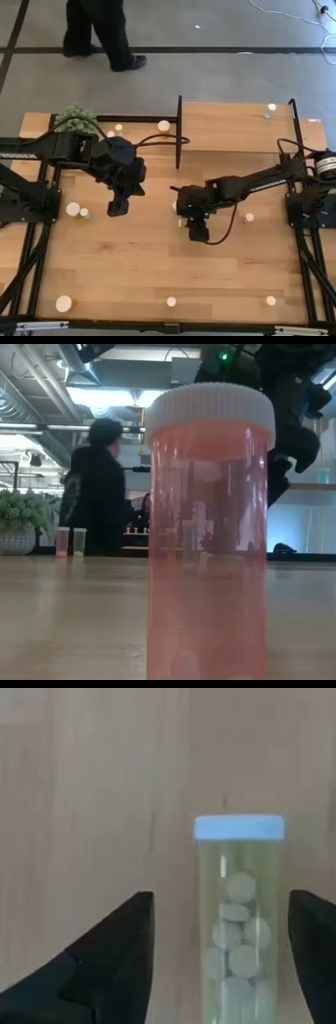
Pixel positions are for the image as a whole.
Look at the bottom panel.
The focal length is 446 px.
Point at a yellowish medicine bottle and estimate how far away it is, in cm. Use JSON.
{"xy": [240, 925], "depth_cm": 14.2}
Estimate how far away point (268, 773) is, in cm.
14.5
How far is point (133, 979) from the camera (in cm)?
7.6
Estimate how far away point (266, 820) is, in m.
0.125
